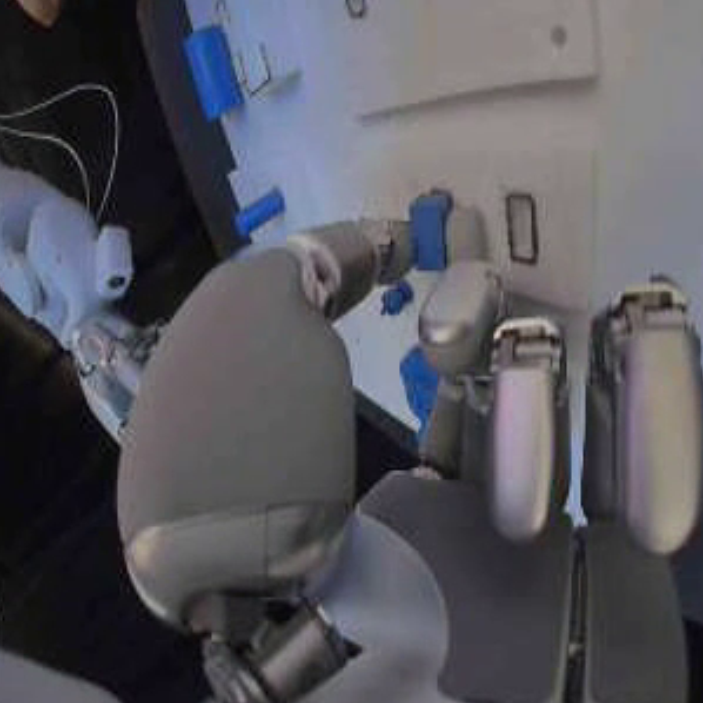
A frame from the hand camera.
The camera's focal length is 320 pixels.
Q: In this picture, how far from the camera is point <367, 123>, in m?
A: approx. 0.134 m
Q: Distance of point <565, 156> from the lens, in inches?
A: approx. 3.1 in
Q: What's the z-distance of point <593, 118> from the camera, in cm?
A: approx. 6.6 cm
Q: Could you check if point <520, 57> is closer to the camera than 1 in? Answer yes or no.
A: no
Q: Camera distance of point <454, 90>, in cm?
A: approx. 9.0 cm
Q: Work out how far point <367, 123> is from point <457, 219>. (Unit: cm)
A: approx. 6.1 cm
